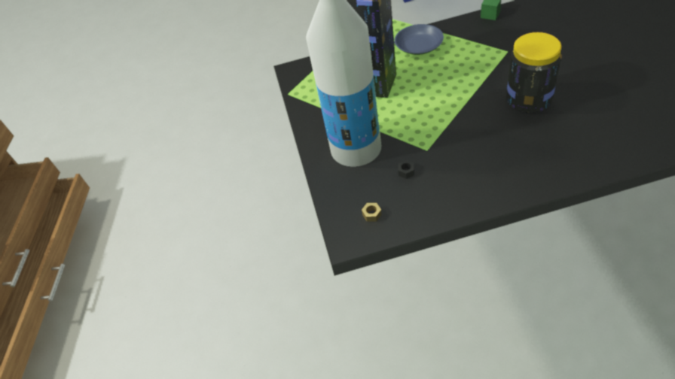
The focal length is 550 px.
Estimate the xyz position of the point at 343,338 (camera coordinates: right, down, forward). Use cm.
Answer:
(1.5, 39.8, 146.2)

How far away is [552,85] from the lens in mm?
898

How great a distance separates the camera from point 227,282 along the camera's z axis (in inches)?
64.07

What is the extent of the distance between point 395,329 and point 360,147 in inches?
28.80

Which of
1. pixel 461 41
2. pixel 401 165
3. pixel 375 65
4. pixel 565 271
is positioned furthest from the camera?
pixel 565 271

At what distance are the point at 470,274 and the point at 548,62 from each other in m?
0.80

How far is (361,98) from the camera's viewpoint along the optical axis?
0.81 metres

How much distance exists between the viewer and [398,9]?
2.42 metres

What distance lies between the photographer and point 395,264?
1585 mm

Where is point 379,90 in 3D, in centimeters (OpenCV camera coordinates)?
(7.7, -18.2, 100.5)

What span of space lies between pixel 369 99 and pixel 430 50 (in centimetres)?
29.7

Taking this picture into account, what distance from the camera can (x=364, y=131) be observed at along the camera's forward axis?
862 millimetres

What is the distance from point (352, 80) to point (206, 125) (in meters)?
1.42

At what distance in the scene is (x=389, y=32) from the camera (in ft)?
3.12

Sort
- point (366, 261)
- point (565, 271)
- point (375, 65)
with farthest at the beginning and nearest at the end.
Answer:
point (565, 271)
point (375, 65)
point (366, 261)

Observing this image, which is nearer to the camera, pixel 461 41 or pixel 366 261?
pixel 366 261

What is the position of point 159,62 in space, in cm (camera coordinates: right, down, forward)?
(-78.9, -56.5, 241.9)

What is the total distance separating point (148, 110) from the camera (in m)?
2.21

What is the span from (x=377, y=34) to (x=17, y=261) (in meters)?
1.23

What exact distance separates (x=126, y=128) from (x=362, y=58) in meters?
1.64

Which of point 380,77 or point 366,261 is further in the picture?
point 380,77

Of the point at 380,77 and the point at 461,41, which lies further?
the point at 461,41

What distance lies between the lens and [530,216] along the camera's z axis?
32.73 inches
